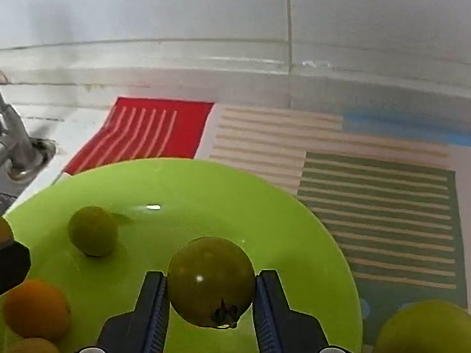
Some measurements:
Input: The lime green plate @ [289, 229] is the target. Which way does the small green fruit @ [92, 230] have to move in the image to reach it, right or left?
Output: Right
Input: If the robot picked up the green tomato @ [212, 288] and set it down at the small green fruit @ [92, 230], would the object move farther from the camera or closer to the camera?
Output: Farther
Input: From the camera's point of view, does the green apple need to move closer or farther to get to the small green fruit @ [92, 230]?
Output: Farther
Input: Would the gripper, opening to 1.3cm, be too small for the small green fruit @ [92, 230]? (yes/no)
Output: Yes
